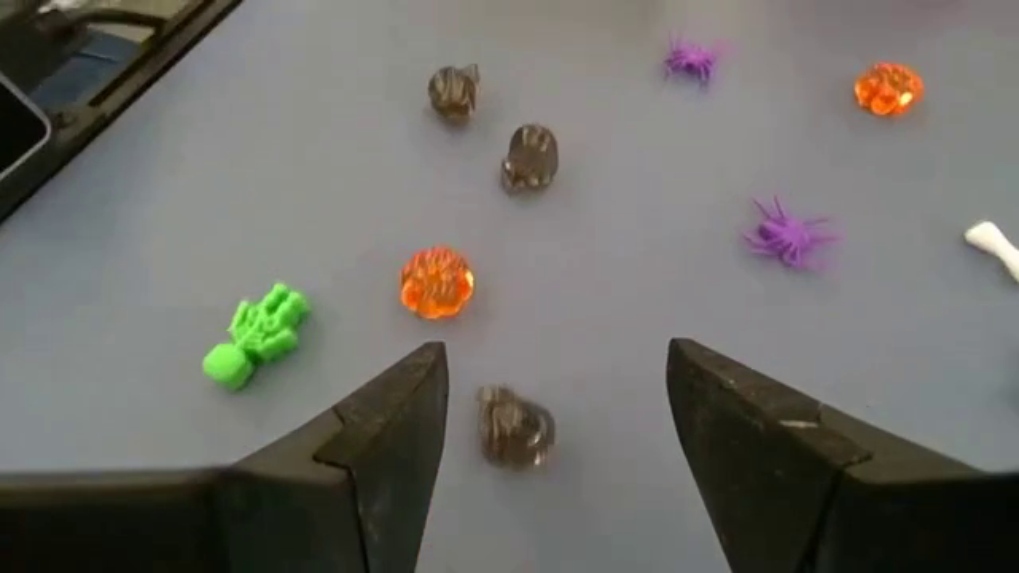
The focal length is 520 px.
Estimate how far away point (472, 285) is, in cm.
16.9
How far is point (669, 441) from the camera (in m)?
0.15
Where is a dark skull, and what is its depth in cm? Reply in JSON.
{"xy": [516, 428], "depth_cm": 13.8}
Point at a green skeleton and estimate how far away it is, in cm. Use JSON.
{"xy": [255, 336], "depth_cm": 15.3}
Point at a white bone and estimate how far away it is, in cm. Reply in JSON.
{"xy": [992, 241], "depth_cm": 17.7}
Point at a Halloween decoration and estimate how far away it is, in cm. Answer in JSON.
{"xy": [437, 282], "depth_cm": 16.5}
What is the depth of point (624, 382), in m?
0.16
